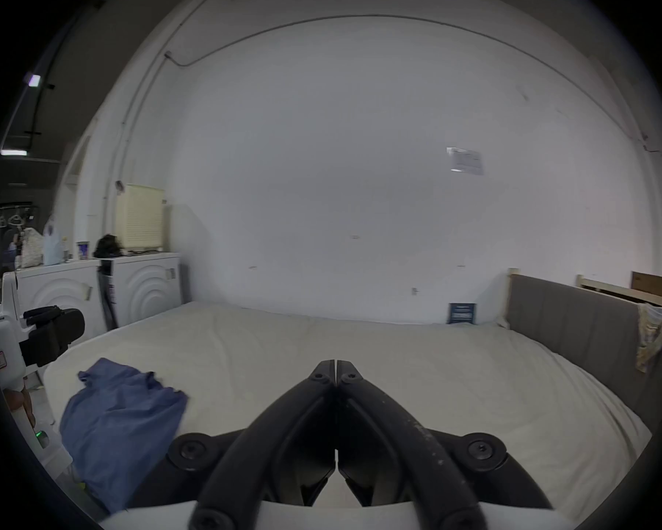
In the real scene, the spot at pixel x=346, y=316 and the spot at pixel x=362, y=229 are separated by 49.8 centimeters, point to point.
A straight line from the spot at pixel x=463, y=116 to the spot at pixel x=461, y=123 would be 7.7 centimeters long.
In camera coordinates, the spot at pixel x=463, y=116 has a depth of 94.2 centimeters.
The spot at pixel x=481, y=247 sits 99.3 centimeters from the camera.
